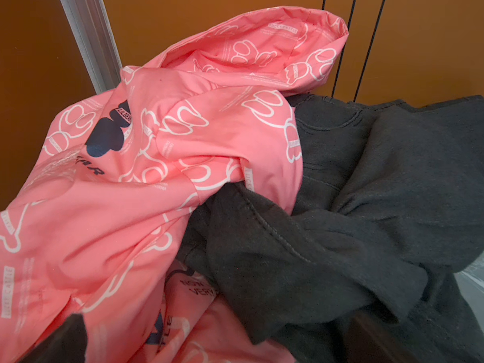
In the comparison of the coral-pink cloth @ column 77, row 250 and the black cloth @ column 399, row 212, the gripper's nearest is the coral-pink cloth.
